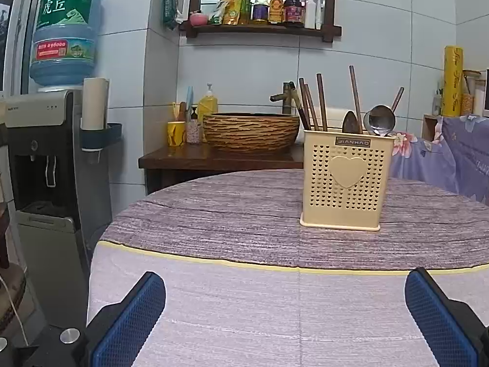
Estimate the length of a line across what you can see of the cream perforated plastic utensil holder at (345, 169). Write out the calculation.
Real size ≈ 12.9 cm
Opposite edges: (304, 178), (386, 184)
Size in the image = √((386 − 304)² + (184 − 178)²) = 82 px
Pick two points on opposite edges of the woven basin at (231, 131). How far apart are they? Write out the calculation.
Real size ≈ 13.2 cm
Opposite edges: (251, 113), (251, 151)
Size in the image = 151 − 113 = 38 px
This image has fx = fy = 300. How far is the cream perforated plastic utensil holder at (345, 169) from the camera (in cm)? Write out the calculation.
Depth = focal length × real size ÷ size in the image = 300 × 12.9 ÷ 82 = 47.2 cm
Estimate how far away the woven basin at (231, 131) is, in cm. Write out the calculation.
Depth = focal length × real size ÷ size in the image = 300 × 13.2 ÷ 38 = 104.2 cm
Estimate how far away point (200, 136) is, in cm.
127.4
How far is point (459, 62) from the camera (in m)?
1.17
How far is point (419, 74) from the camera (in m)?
1.40
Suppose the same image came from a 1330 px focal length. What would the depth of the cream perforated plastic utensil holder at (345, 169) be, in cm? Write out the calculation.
Depth = focal length × real size ÷ size in the image = 1330 × 12.9 ÷ 82 = 209.2 cm
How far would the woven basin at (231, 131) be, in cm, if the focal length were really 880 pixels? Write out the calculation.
Depth = focal length × real size ÷ size in the image = 880 × 13.2 ÷ 38 = 305.7 cm
